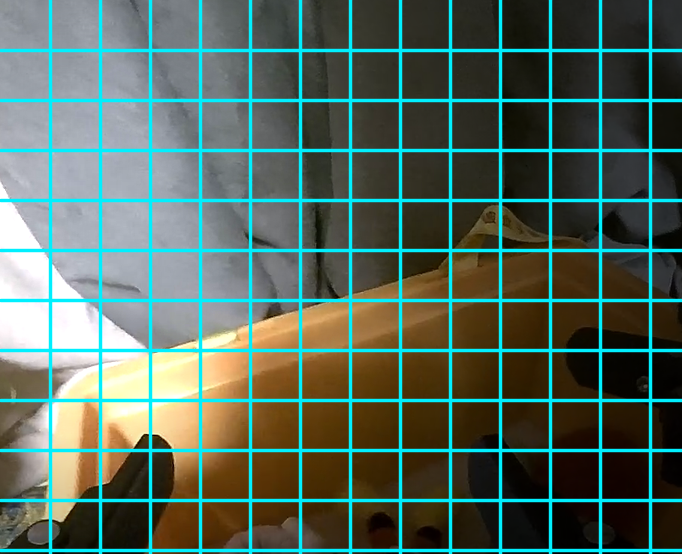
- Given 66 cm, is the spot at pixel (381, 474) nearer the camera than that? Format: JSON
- {"estimate": true}
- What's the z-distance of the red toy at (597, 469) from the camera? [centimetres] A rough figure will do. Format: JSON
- {"estimate_cm": 20}
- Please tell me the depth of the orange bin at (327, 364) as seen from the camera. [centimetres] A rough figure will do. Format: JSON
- {"estimate_cm": 22}
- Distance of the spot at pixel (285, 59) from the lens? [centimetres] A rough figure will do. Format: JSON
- {"estimate_cm": 23}
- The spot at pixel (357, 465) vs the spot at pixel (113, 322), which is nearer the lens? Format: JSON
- {"estimate": "spot at pixel (357, 465)"}
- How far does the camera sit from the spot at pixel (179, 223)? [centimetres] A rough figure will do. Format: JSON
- {"estimate_cm": 24}
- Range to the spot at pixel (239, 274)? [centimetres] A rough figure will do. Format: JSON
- {"estimate_cm": 27}
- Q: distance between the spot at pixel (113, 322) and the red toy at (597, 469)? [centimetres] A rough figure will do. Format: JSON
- {"estimate_cm": 34}
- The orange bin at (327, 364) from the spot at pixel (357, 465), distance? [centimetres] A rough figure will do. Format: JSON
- {"estimate_cm": 8}
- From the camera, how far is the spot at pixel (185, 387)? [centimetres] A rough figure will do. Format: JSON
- {"estimate_cm": 20}
